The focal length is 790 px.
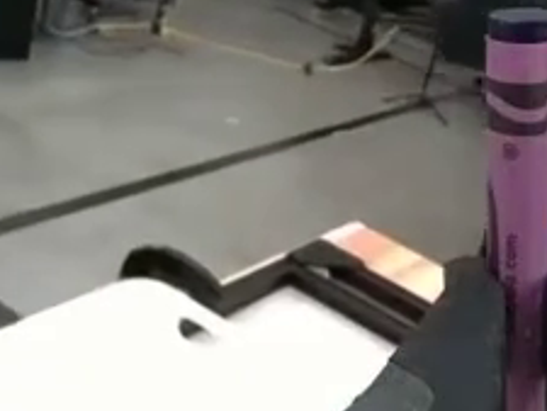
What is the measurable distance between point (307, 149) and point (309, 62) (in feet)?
3.418

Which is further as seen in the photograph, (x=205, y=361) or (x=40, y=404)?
(x=205, y=361)

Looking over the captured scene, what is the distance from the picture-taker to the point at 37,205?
230.8cm

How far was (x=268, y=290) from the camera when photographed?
0.761 meters

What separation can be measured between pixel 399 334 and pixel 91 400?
32.3 centimetres

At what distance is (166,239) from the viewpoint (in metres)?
2.280

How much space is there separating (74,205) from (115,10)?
68.45 inches

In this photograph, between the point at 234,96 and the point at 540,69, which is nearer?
the point at 540,69

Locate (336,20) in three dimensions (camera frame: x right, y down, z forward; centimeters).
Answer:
(36.2, -104.2, 443.8)

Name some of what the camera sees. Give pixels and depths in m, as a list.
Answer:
- purple crayon (519, 212): 0.092 m

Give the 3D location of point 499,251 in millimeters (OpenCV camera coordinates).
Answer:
(28, 6, 95)

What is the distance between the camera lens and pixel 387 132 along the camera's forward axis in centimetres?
348.1

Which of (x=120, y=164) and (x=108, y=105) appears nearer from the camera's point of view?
(x=120, y=164)

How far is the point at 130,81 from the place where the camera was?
331.6 cm

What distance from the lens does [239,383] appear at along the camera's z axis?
0.540 metres

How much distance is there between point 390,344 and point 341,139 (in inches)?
102.36

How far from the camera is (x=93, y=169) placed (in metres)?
2.573

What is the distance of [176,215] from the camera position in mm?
2405
